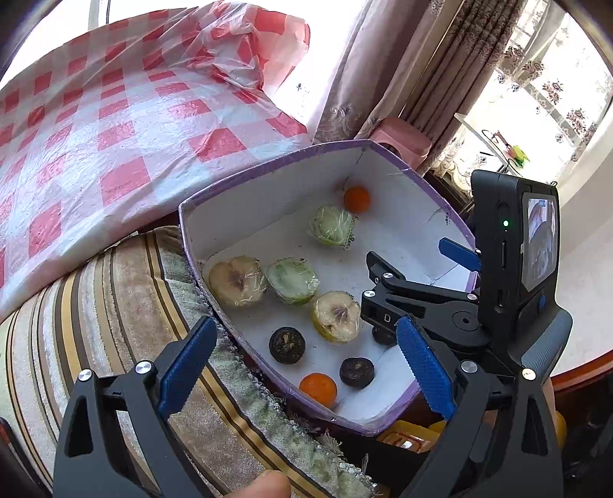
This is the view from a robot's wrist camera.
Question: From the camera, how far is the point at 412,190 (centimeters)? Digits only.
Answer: 33.2

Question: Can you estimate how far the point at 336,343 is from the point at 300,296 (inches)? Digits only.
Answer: 3.1

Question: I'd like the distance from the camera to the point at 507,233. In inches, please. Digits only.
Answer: 3.0

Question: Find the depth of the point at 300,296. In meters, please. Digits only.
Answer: 0.254

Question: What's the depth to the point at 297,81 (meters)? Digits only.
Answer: 0.878

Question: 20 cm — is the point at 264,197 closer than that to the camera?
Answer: No

